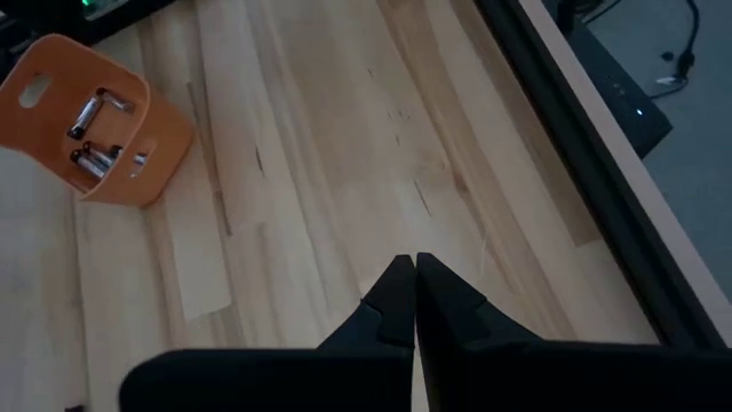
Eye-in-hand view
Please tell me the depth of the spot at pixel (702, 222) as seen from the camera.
I'd say 94.8 centimetres.

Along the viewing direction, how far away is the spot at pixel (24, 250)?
Its depth is about 33.8 centimetres.

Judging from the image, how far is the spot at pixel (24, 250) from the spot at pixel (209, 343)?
That's roughly 21.8 centimetres.

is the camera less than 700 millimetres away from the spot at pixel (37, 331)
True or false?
true

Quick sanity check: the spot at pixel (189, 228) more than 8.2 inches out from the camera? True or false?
true

